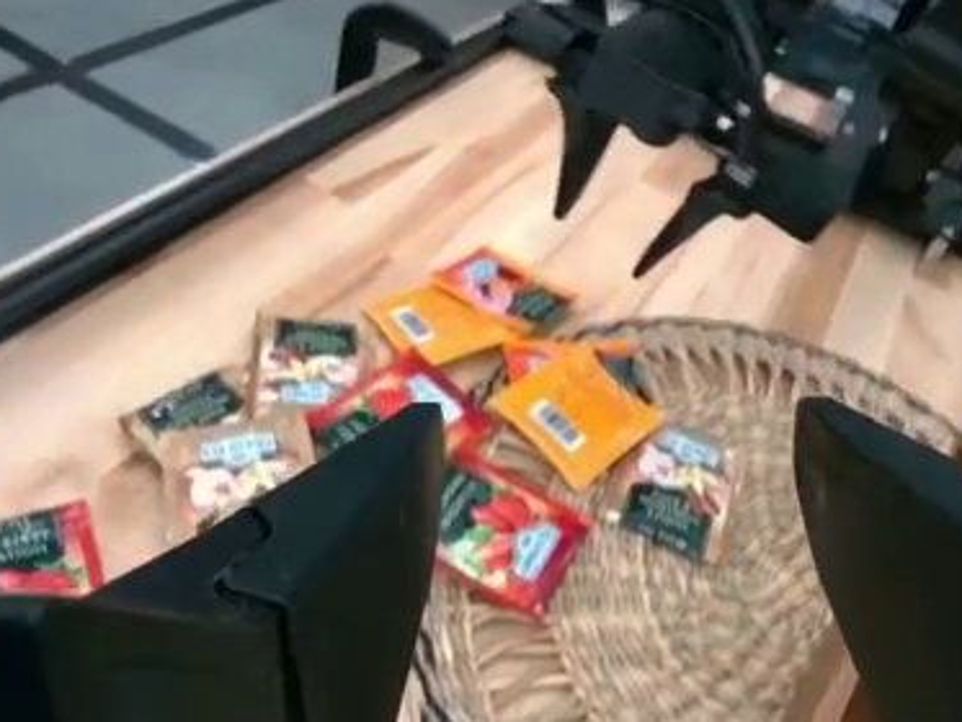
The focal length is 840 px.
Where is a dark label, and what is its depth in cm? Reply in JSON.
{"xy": [202, 403], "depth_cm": 40.3}
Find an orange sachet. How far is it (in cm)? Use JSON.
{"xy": [571, 408], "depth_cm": 44.1}
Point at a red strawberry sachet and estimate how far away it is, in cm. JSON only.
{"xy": [511, 535], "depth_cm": 38.2}
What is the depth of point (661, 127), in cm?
36.7
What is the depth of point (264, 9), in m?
2.477
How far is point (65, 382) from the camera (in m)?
0.394
